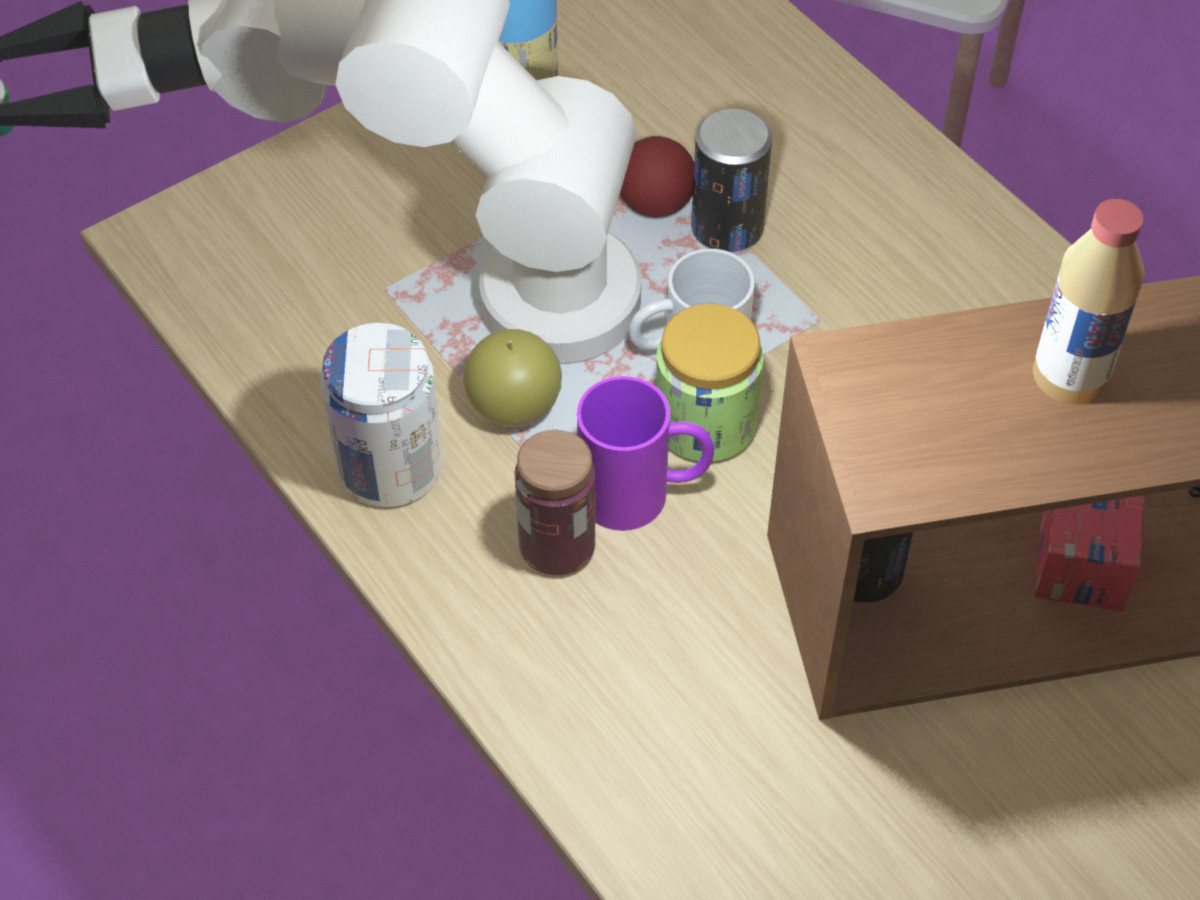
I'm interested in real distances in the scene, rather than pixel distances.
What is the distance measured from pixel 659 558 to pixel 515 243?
0.922ft

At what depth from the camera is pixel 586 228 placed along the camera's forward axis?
1.60 metres

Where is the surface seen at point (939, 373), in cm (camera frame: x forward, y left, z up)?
(140.5, -23.7, 5.3)

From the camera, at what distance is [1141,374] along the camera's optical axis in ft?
4.61

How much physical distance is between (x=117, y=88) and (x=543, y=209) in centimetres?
38.9

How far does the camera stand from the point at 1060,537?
154.2 cm

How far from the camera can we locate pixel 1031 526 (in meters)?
1.63

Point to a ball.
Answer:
(658, 177)

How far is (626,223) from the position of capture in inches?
72.13

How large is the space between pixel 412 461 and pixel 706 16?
0.64m

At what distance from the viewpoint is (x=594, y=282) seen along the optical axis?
67.39 inches

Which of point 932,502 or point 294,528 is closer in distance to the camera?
point 932,502

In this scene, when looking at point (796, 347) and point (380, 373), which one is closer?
point (796, 347)

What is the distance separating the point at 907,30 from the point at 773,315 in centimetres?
151.8

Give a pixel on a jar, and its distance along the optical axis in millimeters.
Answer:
[382,414], 1550 millimeters

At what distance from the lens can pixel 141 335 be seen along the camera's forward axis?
2.79m

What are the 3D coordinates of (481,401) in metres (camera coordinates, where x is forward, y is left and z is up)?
(1.654, 0.097, 0.040)

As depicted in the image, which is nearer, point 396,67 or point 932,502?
point 932,502

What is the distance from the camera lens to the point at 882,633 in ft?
5.15
